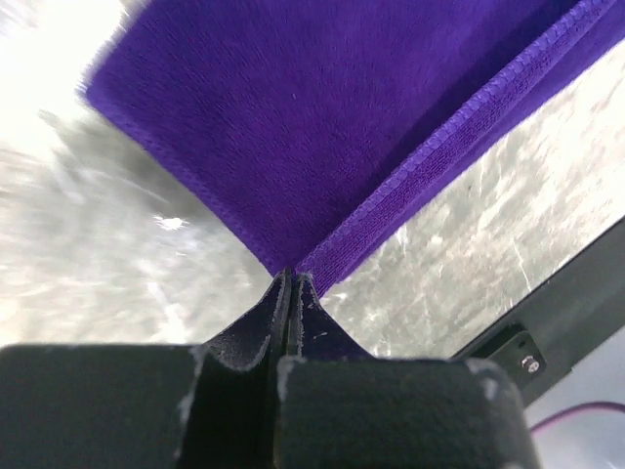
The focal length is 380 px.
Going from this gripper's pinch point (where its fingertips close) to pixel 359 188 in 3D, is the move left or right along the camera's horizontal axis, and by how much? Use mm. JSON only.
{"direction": "right", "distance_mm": 29}

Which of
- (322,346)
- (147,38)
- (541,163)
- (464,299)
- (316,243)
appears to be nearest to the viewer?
(322,346)

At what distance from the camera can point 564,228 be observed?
25.7 centimetres

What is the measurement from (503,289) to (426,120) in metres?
0.15

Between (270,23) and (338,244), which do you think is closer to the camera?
(270,23)

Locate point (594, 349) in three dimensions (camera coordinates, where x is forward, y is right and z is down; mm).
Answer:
(337, 253, 100)

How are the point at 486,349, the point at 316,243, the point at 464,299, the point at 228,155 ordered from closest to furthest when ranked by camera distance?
the point at 228,155 → the point at 316,243 → the point at 464,299 → the point at 486,349

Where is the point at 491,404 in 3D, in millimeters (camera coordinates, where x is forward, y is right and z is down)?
(31, 15, 14)

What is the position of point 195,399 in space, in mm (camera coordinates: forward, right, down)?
(37, -11, 16)

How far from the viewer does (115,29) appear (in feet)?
0.43

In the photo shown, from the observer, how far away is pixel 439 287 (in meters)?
0.24

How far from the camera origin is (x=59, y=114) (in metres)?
0.14

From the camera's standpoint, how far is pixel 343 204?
7.28 inches

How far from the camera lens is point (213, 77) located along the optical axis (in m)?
0.15

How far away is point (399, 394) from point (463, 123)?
173mm

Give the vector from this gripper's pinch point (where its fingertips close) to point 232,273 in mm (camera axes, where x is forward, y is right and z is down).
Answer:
(42, -33, 0)

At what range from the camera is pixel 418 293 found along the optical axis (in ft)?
0.79

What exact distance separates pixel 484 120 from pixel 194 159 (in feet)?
0.45

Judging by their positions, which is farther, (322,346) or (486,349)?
(486,349)

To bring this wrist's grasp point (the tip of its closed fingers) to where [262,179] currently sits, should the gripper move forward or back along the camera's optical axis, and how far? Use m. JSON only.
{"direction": "forward", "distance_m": 0.020}

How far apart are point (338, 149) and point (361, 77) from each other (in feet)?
0.10

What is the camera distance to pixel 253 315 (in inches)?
3.94

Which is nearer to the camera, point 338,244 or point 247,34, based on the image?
point 247,34

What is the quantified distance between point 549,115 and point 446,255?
0.10m

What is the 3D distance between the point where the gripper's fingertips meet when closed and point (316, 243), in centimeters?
4.4

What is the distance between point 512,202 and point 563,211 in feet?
0.16

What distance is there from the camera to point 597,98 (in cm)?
21.4
